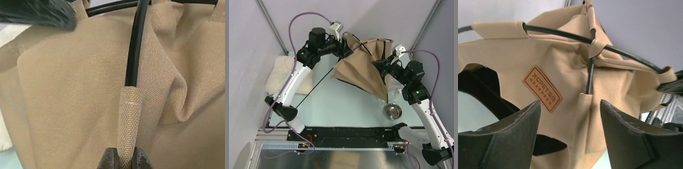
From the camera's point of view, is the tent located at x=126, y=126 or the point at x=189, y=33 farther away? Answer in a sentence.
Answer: It's the point at x=189, y=33.
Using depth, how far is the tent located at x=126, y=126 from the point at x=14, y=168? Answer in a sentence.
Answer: It's about 56 centimetres.
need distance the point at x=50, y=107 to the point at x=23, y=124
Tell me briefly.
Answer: Close to 4 centimetres.
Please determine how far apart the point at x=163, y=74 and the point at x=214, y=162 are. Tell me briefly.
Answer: About 8 centimetres, straight-line.
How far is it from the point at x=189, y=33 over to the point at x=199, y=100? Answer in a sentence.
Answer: That's roughly 5 centimetres.
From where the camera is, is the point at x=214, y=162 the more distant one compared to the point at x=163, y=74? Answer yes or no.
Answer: Yes
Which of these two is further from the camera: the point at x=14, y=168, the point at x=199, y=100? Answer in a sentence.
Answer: That would be the point at x=14, y=168.
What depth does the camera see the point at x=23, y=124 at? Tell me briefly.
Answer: Roughly 24 centimetres from the viewpoint.
